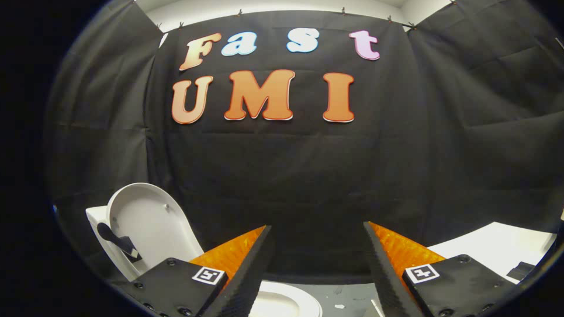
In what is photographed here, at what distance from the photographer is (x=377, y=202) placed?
1005 mm

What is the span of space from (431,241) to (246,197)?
49.45 inches

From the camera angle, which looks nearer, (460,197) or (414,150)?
(460,197)

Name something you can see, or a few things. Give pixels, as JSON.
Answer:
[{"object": "seat", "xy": [285, 313]}]

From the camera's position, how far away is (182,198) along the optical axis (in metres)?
1.226

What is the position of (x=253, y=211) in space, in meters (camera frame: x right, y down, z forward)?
(-0.182, 0.364, 1.110)

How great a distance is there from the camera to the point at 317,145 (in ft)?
3.470

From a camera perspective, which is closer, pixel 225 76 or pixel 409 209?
pixel 409 209

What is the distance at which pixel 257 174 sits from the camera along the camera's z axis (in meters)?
1.101

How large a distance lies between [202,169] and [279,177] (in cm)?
51.2

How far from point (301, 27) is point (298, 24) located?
1.94 inches

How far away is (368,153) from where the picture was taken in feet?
3.346

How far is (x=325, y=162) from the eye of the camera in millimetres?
1051

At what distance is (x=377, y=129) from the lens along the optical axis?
3.325 feet

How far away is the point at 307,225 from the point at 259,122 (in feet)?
2.438

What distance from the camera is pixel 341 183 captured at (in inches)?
40.87

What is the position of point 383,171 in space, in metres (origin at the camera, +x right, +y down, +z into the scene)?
(0.587, 0.096, 1.003)
